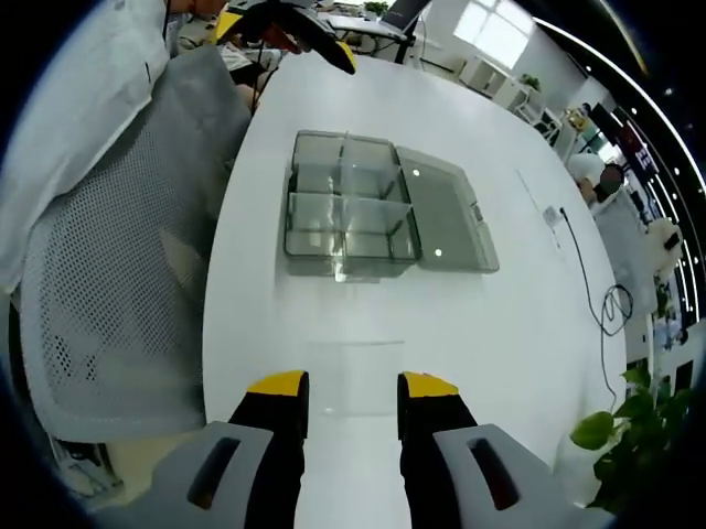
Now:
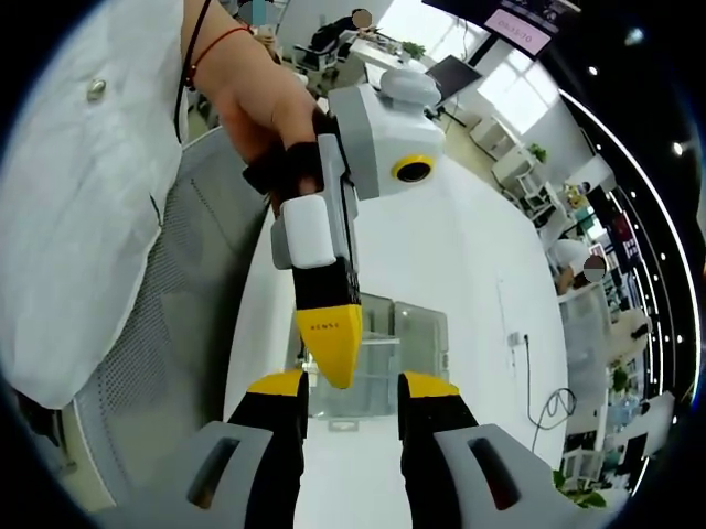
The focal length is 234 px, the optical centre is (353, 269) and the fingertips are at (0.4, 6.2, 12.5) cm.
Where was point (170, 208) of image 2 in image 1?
[160, 98]
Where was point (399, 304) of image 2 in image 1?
[407, 159]
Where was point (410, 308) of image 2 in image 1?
[421, 167]
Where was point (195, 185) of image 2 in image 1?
[182, 87]
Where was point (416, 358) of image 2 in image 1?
[439, 211]
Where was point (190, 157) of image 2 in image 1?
[179, 62]
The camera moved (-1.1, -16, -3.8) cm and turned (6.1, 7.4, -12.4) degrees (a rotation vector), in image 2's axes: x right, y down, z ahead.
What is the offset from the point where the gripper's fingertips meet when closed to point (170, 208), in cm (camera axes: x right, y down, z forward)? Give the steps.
Match in image 1: (160, 98)
Lens distortion: too large to triangulate
Estimated depth ≈ 16.7 cm
Right of the camera ≈ -17.6 cm
Down from the camera ≈ -5.8 cm
From the fingertips = (right, down, depth) - fingertips = (-17.6, -5.8, 16.7) - (0.4, 6.2, 12.5) = (-18.0, -12.0, 4.2) cm
Would the fingertips close on that exact spot? no
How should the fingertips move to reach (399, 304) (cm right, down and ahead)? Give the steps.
Match in image 1: (407, 159)
Lens distortion: too large to triangulate
Estimated depth ≈ 33.1 cm
Right of the camera ≈ 6.6 cm
Down from the camera ≈ 5.2 cm
From the fingertips = (right, down, depth) - fingertips = (6.6, 5.2, 33.1) - (0.4, 6.2, 12.5) = (6.2, -1.0, 20.6) cm
Would the fingertips close on that exact spot? no
